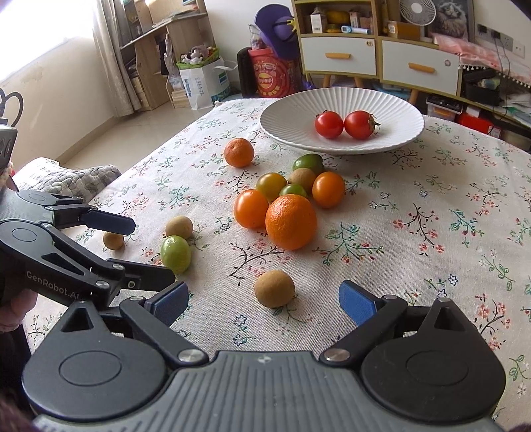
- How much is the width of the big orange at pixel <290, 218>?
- Close to 3.9 cm.
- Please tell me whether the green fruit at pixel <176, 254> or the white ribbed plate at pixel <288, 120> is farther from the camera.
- The white ribbed plate is the farther one.
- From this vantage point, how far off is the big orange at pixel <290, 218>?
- Maybe 17.5 cm.
